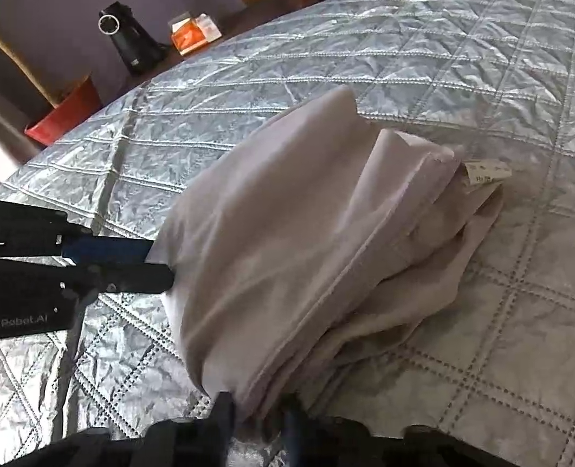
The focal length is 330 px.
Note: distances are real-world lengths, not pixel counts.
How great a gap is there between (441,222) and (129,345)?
16.6 cm

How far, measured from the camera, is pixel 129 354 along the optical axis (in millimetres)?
172

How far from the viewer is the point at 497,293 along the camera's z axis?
0.122m

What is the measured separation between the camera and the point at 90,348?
0.187 meters

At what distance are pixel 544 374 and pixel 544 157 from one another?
115 millimetres

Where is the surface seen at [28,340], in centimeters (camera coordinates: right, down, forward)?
(-20.0, 7.6, 22.0)

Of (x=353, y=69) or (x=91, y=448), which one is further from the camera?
(x=353, y=69)

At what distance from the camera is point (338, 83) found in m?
0.272

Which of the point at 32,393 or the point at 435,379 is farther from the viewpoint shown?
the point at 32,393

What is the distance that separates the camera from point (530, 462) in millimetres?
80

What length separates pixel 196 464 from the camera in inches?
2.95

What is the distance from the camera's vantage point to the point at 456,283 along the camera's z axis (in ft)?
0.431

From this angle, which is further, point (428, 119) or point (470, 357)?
point (428, 119)

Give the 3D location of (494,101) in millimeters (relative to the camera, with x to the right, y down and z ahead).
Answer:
(130, -88, 193)

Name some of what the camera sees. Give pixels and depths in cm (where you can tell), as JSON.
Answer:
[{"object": "black speaker", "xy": [130, 39]}, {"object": "red bin", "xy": [65, 112]}, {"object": "quilted cover", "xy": [526, 88], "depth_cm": 19.3}, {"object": "orange box", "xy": [195, 34]}]

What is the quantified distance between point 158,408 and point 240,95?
0.900ft

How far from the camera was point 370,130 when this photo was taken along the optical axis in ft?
0.548

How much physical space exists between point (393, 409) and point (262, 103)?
0.836ft
